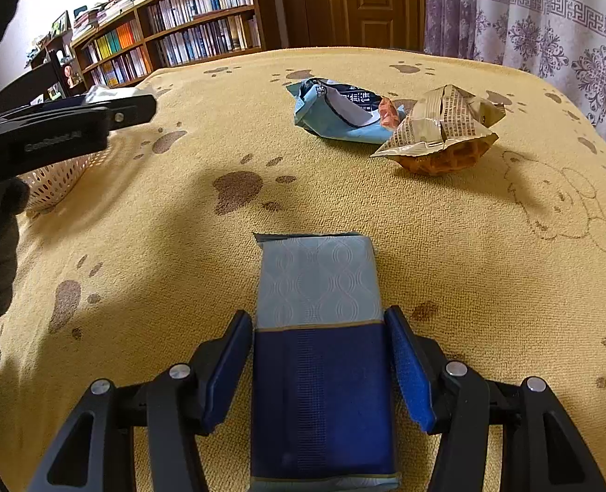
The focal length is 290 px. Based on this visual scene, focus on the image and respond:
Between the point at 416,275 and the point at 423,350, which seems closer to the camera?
the point at 423,350

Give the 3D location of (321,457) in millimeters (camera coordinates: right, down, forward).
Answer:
(5, 70, 76)

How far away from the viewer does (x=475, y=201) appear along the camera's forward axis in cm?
15.8

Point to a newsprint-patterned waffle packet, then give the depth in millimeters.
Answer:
(442, 132), 142 millimeters

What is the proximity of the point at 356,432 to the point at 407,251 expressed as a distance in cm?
9.4

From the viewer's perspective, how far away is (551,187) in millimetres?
156

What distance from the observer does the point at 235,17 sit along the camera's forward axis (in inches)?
45.30

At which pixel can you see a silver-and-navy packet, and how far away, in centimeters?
[320,363], 9.8 centimeters

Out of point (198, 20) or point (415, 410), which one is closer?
point (415, 410)

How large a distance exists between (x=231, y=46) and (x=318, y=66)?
4.521 ft

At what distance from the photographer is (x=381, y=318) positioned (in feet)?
0.35

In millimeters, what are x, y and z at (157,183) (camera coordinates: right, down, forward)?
(-125, -53, 219)

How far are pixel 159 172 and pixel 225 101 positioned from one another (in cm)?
14.0

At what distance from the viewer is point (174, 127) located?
287 mm

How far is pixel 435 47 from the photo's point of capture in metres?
0.98

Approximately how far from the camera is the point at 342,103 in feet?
0.62

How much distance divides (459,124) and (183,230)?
0.597 ft

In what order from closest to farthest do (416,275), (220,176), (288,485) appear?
1. (288,485)
2. (416,275)
3. (220,176)

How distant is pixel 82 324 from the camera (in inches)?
5.57

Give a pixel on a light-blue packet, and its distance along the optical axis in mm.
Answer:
[341, 113], 192 mm
